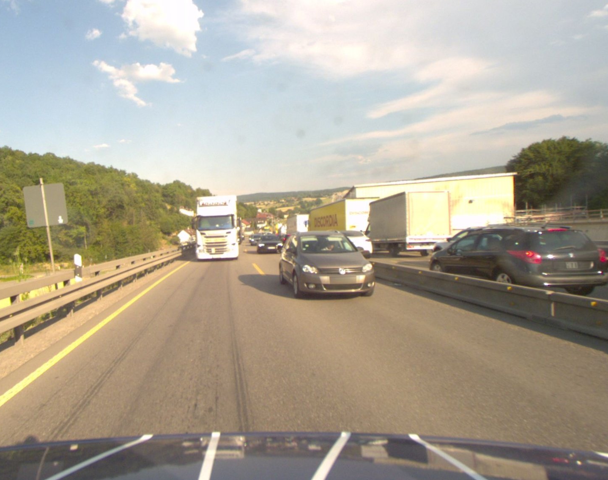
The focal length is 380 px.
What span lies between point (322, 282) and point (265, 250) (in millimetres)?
20242

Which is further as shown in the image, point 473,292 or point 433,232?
point 433,232

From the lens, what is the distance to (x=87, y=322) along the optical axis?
7.09 meters

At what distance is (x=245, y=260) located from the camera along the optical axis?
76.2 ft

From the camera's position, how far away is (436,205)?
69.3 feet

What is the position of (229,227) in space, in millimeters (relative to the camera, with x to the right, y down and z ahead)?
(-4718, -793, 23033)

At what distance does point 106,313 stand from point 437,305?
7289mm

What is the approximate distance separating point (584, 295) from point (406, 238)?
12.6 metres

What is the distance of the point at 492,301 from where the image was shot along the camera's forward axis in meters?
8.00

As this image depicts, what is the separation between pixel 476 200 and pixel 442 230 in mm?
52378

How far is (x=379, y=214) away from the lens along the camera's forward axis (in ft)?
79.7

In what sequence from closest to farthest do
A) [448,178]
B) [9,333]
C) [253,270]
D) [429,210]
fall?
[9,333] → [253,270] → [429,210] → [448,178]

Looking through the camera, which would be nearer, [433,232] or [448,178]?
[433,232]

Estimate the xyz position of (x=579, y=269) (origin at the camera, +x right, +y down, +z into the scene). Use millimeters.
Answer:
(4818, 543, 8402)

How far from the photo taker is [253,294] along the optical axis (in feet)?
34.2

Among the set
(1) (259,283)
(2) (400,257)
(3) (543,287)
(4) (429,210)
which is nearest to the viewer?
(3) (543,287)

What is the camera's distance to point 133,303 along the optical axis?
891 cm

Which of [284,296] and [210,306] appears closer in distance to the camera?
[210,306]

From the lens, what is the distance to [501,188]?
230 feet

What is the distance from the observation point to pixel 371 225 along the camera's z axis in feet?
83.4

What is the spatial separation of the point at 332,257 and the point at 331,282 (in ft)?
3.12

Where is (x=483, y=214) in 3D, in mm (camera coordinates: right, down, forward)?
(27274, -4158, 70090)

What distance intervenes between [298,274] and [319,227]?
29559mm
